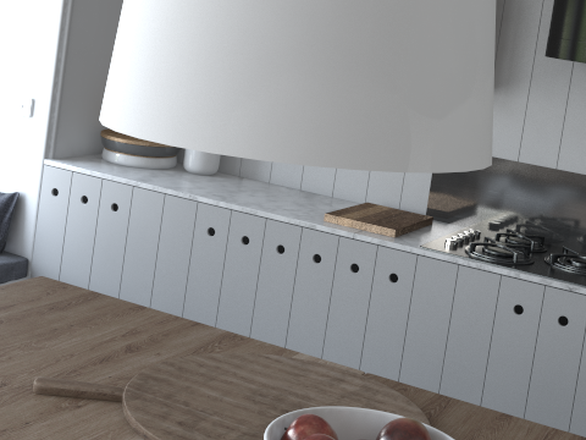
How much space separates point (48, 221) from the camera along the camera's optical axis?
14.9 ft

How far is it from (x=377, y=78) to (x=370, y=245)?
287cm

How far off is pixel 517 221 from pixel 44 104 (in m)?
2.00

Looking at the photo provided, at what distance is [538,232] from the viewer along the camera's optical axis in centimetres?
418

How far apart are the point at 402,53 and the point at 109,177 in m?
3.45

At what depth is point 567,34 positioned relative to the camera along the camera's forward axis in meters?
3.65

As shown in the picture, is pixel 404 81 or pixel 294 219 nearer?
pixel 404 81

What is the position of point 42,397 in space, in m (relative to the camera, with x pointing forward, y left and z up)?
(2.09, 0.47, -0.33)

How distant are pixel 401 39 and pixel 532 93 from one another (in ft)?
10.5

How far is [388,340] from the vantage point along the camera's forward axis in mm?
3903

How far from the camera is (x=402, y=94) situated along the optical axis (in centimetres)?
104

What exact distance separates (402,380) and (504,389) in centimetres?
37

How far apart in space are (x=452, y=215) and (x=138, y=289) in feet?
4.22

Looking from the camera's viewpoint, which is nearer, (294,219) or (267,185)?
(294,219)

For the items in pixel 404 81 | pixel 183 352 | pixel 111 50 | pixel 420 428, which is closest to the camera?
pixel 404 81

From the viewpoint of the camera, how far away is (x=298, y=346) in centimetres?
408

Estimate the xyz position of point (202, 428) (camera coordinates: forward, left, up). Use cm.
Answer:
(200, 16, -37)

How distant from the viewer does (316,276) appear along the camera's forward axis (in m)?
4.01

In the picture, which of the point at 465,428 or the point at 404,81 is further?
the point at 465,428

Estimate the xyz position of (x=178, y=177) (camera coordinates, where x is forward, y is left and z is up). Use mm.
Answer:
(4538, 475, 178)

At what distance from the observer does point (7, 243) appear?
4681 millimetres

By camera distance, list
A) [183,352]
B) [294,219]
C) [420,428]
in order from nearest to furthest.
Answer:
[420,428] < [183,352] < [294,219]

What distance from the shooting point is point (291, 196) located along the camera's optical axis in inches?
176
